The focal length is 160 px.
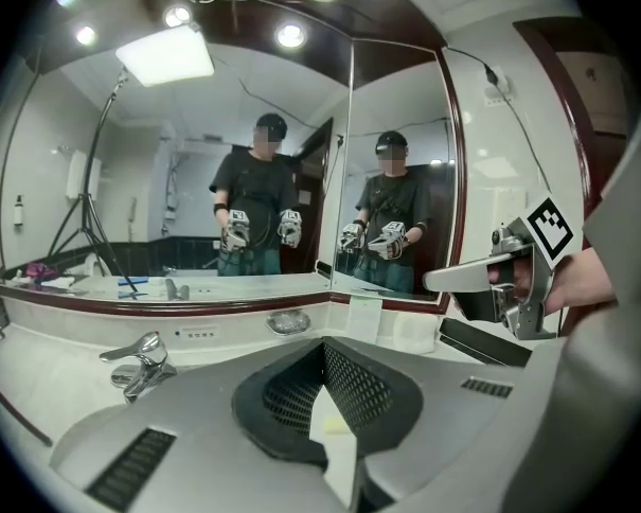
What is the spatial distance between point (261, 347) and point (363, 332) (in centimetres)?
28.7

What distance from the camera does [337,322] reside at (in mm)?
484

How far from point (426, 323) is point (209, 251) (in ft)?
8.470

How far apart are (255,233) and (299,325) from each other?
0.705 meters

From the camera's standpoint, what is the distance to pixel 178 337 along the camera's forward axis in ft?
0.924

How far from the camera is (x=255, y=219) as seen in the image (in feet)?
2.928

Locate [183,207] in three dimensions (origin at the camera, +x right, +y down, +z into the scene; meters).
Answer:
(-1.846, -0.672, 1.717)

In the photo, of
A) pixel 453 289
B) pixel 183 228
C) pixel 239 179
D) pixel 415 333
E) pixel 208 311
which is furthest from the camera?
pixel 183 228

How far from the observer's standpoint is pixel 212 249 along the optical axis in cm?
208.9

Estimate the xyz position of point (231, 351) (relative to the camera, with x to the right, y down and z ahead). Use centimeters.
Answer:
(-22.6, 24.1, 33.9)

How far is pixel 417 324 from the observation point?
400 mm

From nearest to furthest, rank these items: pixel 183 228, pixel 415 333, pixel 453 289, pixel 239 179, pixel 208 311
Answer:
1. pixel 453 289
2. pixel 208 311
3. pixel 415 333
4. pixel 239 179
5. pixel 183 228

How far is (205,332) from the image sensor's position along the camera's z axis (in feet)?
1.033

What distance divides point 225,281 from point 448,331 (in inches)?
40.88

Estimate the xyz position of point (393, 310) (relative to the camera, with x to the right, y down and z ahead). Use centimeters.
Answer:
(21.9, 16.0, 44.1)

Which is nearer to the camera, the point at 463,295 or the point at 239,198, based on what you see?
the point at 463,295

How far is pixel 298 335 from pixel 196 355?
28.0cm

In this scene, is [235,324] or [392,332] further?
[392,332]

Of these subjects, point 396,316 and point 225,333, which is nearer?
point 225,333

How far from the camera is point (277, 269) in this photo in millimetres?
1037

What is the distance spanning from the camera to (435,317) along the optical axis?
0.395 metres

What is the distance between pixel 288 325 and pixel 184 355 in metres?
0.275

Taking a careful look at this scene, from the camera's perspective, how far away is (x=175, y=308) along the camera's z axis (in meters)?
0.274
